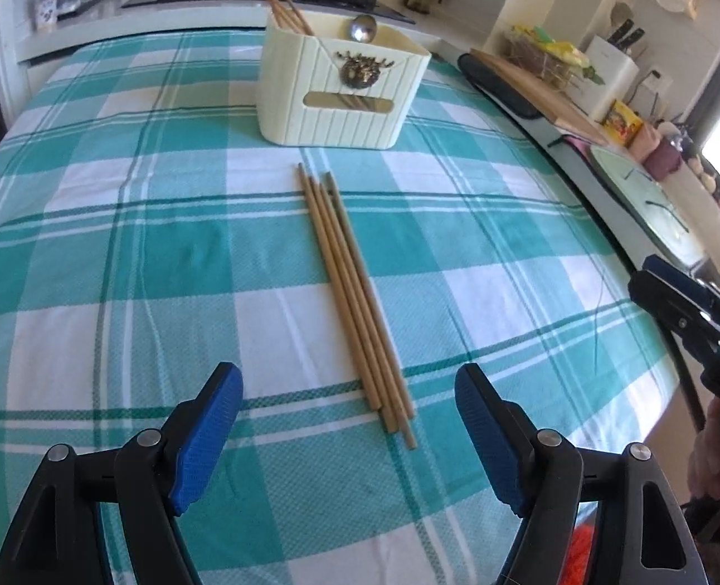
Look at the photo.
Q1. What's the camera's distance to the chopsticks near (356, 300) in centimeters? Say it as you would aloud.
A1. Twenty-four centimetres

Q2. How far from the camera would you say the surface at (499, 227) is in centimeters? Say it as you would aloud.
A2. Thirty-six centimetres

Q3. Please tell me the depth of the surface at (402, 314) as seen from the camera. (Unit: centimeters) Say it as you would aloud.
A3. Twenty-five centimetres

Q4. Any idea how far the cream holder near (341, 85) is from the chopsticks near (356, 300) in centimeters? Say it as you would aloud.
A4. Twenty-one centimetres

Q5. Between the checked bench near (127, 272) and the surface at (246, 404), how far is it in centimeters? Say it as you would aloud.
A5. Thirteen centimetres

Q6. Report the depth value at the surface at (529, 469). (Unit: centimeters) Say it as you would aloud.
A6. Seven centimetres

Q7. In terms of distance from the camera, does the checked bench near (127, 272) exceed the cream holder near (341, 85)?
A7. Nope

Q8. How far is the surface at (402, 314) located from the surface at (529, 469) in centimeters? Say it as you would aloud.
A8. Nineteen centimetres

